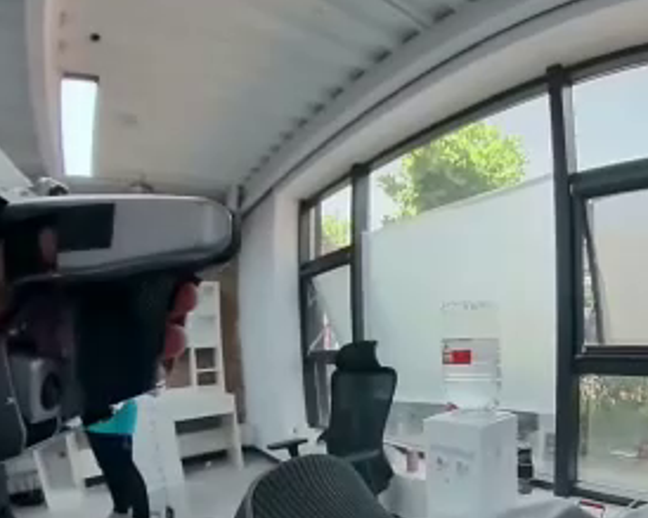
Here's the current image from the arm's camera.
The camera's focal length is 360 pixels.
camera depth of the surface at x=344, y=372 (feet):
7.3
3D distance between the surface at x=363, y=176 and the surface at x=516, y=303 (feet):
6.1
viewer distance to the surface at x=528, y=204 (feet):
6.2
